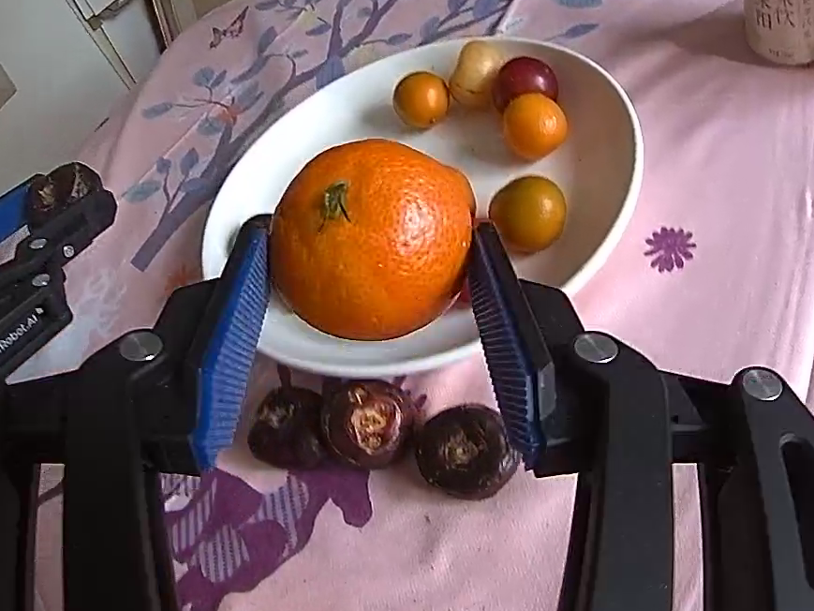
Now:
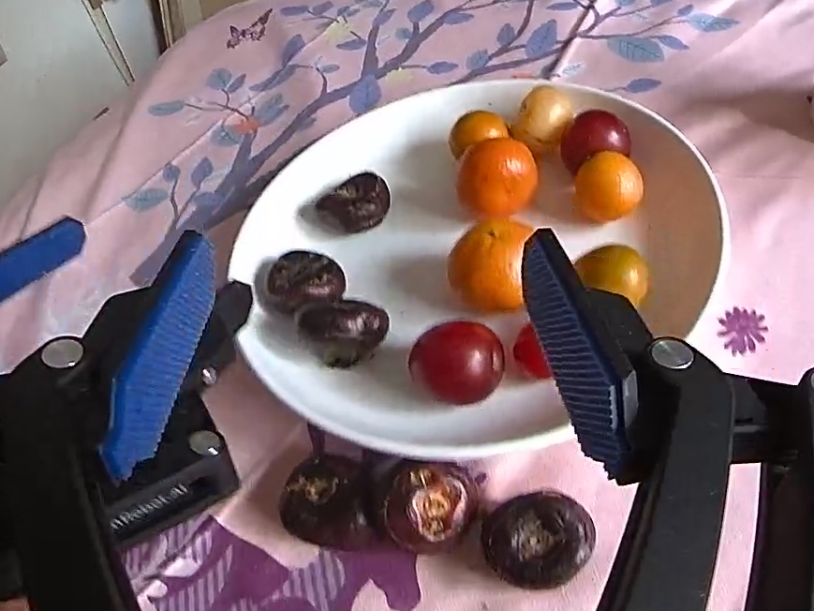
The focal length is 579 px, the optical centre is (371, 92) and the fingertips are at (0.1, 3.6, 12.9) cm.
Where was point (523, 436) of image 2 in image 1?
[447, 349]
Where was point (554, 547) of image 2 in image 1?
[478, 456]
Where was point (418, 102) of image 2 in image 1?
[366, 72]
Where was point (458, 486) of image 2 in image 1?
[392, 404]
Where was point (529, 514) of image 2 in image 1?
[455, 427]
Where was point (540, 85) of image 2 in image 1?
[473, 41]
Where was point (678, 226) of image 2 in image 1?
[598, 157]
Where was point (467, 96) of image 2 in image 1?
[411, 60]
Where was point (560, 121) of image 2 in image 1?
[490, 71]
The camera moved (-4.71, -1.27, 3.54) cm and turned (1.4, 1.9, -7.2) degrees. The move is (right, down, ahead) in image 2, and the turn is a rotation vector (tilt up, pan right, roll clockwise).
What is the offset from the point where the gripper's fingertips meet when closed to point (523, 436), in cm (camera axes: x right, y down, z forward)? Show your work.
Same point in image 1: (447, 349)
Lens distortion: too large to triangulate
Estimated depth ~ 17.7 cm
Right of the camera ~ 5.5 cm
Down from the camera ~ 12.4 cm
Offset = (right, down, depth) - fingertips = (5.5, 12.4, 17.7) - (0.1, 3.6, 12.9) = (5.4, 8.8, 4.8) cm
Between the fingers? no
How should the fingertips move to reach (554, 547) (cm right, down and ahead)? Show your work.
Same point in image 1: (478, 456)
Lens distortion: too large to triangulate
Estimated depth ~ 14.7 cm
Right of the camera ~ 6.4 cm
Down from the camera ~ 15.8 cm
Offset = (right, down, depth) - fingertips = (6.4, 15.8, 14.7) - (0.1, 3.6, 12.9) = (6.3, 12.2, 1.8) cm
Between the fingers? no
